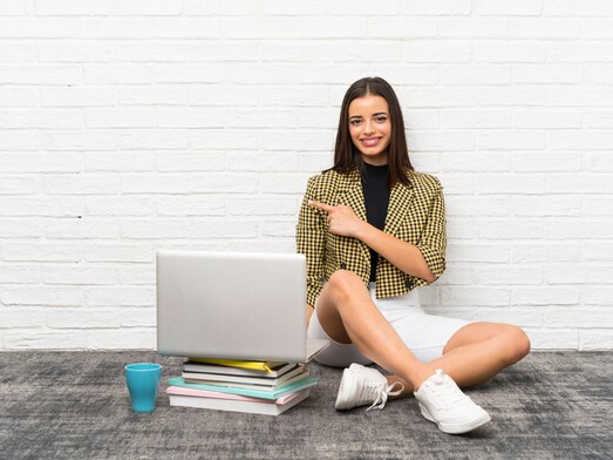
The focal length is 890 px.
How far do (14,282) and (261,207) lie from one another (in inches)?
37.7

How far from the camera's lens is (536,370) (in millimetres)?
2980

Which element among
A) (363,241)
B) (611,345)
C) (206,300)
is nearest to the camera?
(206,300)

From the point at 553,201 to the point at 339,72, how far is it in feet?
3.02

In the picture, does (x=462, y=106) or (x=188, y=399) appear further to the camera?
(x=462, y=106)

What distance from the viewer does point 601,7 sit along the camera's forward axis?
323 cm

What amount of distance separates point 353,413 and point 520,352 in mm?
563

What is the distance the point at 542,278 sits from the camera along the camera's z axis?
3.30 m

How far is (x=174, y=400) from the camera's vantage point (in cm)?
247

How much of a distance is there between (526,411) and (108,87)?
6.00ft

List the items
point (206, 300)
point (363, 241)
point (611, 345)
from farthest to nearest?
point (611, 345) > point (363, 241) > point (206, 300)

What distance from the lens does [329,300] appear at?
2663mm

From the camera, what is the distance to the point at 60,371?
2.92 meters

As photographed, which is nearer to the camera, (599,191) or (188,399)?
(188,399)

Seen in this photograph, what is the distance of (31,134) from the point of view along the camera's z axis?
3219 millimetres

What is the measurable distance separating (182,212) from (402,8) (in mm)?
1082

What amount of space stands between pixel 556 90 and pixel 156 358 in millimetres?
1740

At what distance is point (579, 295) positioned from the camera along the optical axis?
130 inches

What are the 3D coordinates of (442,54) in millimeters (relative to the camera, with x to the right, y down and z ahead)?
(490, -632, 3211)

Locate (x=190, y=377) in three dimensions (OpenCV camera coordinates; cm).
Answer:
(-32, 41, 246)

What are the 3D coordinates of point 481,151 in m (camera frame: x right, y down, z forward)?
(0.64, -0.28, 3.25)

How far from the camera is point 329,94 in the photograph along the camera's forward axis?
3.20 metres
